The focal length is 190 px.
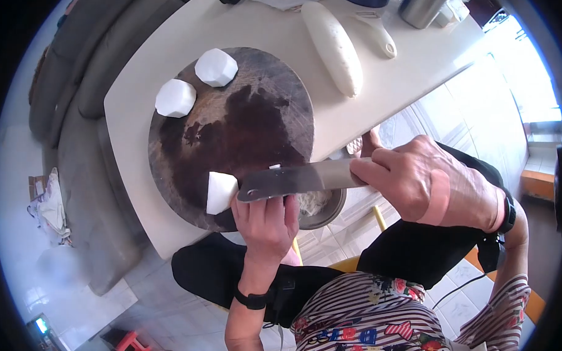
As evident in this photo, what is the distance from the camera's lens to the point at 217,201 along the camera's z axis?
0.240 m

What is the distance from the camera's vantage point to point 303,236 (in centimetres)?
78.5

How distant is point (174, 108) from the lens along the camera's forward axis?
251 mm

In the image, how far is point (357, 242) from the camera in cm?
74.9

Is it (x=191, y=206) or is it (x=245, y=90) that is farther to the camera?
(x=191, y=206)

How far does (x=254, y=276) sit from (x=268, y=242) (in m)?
0.086

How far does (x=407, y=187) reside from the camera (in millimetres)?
123

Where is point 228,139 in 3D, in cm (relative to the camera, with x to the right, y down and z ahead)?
(-7.9, -5.6, 27.8)

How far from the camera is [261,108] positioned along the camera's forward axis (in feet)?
0.858

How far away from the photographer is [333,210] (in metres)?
0.706

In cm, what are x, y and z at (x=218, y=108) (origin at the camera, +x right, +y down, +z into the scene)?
(-10.0, -10.8, 27.8)

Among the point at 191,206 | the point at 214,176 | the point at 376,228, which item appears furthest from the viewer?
the point at 376,228

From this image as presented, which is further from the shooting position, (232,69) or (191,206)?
(191,206)

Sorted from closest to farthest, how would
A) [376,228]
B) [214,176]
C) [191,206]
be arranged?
[214,176], [191,206], [376,228]

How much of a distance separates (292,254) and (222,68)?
601 mm

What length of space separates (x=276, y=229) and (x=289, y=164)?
0.297ft

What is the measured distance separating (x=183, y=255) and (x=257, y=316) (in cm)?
19.8

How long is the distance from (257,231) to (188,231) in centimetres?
21.2

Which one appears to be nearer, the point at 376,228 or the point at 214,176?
the point at 214,176

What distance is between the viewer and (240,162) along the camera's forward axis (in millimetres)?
276

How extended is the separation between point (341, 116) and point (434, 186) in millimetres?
193

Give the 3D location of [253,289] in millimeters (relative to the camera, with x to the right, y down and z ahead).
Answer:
(-45, 183, 263)

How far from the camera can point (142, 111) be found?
0.364m
